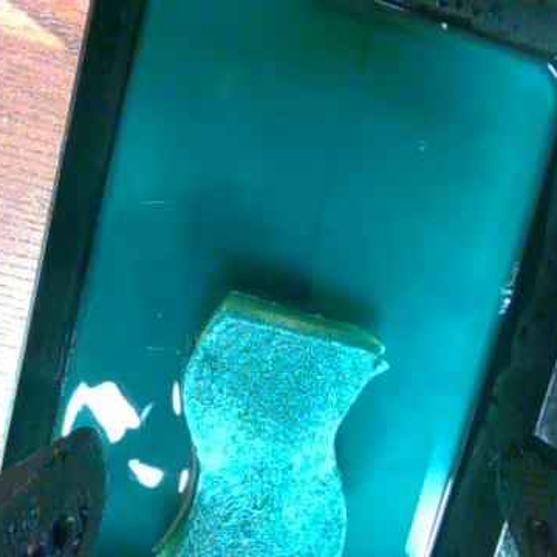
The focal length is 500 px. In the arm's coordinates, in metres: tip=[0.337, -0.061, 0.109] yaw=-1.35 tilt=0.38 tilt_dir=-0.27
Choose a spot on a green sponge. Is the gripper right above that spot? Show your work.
Green sponge: at (285, 364)
Going straight down, the gripper lands at: (255, 341)
Offset right in the image ≈ 0.011 m
Offset up in the image ≈ -0.010 m
Image right, in the arm's axes = (cos(yaw), sin(yaw)) = (cos(-1.35), sin(-1.35)) = (0.219, -0.976)
Image up, in the arm's axes = (-sin(yaw), cos(yaw)) = (0.976, 0.219)
Move = offset right · image right + offset up · image up = 0.011 · (0.219, -0.976) + (-0.010) · (0.976, 0.219) = (-0.007, -0.013) m
New position = tip + move = (0.337, -0.061) + (-0.007, -0.013) = (0.330, -0.074) m
Length of the move = √((-0.007)² + (-0.013)²) = 0.015 m
Lined up (within 0.02 m)? 0.015 < 0.02, so yes
